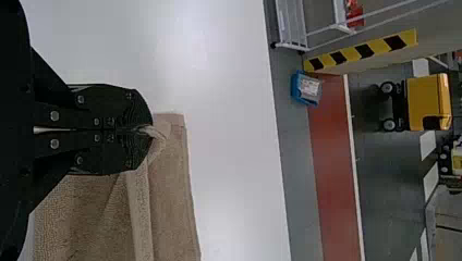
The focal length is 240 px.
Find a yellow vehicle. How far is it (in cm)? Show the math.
Location: (421, 95)
Edge pixels: (413, 78), (418, 130)
Size in the image = sqrt((418 - 413)**2 + (130 - 78)**2) = 52 px
Actual size ~ 70.4 cm
Distance = focal length * actual size / size in the image = 240 * 70.4 / 52 = 324.9 cm
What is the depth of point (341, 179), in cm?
248.2
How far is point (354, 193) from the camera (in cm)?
269.1
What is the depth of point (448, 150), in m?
6.739
